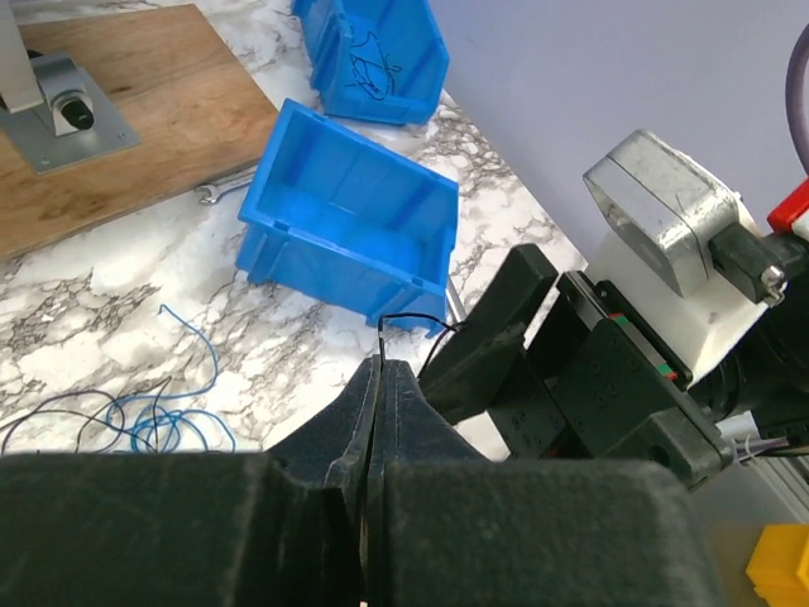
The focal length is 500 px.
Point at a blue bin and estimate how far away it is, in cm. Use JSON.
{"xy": [352, 224], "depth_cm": 60.3}
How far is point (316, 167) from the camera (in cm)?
55.0
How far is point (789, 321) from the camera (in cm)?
18.7
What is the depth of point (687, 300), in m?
0.164
